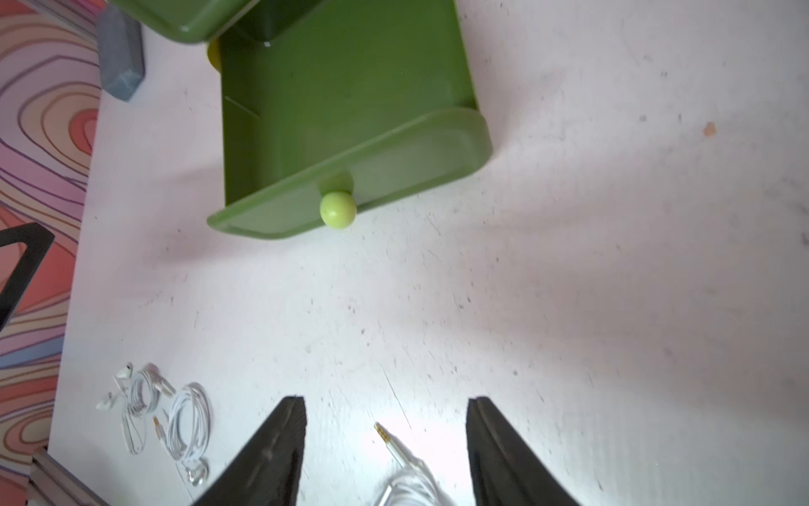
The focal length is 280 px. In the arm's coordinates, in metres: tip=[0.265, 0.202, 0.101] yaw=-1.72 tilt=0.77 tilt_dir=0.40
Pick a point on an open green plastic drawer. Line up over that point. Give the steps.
Open green plastic drawer: at (341, 87)
Spot straight below the gripper: (459, 364)
Offset right in the image ≈ -0.088 m
Offset up in the image ≈ 0.201 m
Image right, in the arm's axes = (cos(yaw), sin(yaw)) = (cos(-1.72), sin(-1.72)) = (-0.149, -0.989)
Image up, in the arm's axes = (-sin(yaw), cos(yaw)) = (0.989, -0.149)
Move = offset right × image right + offset up × image up = -0.088 × (-0.149, -0.989) + 0.201 × (0.989, -0.149) = (0.212, 0.057) m
Target = tip + move = (0.265, 0.202) + (0.212, 0.057) = (0.477, 0.259) m
Length of the move = √(0.212² + 0.057²) = 0.220 m
Lined up before moving (within 0.02 m)? 0.220 ≥ 0.02, so no
